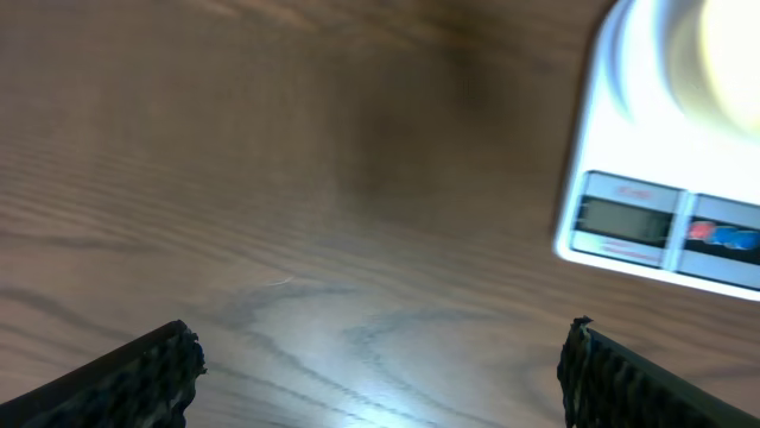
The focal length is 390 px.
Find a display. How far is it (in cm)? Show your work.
Location: (610, 219)
Opposite edges: (580, 212), (668, 230)
Span in pixels = √((668 − 580)² + (230 − 212)²) = 90 px
True span ≈ 5.9 cm
Depth = focal length × true span ÷ span in pixels = 390 × 5.9 ÷ 90 = 25.6 cm
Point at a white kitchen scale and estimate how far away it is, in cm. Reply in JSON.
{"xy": [660, 218], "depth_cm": 25.4}
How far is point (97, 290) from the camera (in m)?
0.277
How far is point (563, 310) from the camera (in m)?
0.271
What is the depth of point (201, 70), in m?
0.285
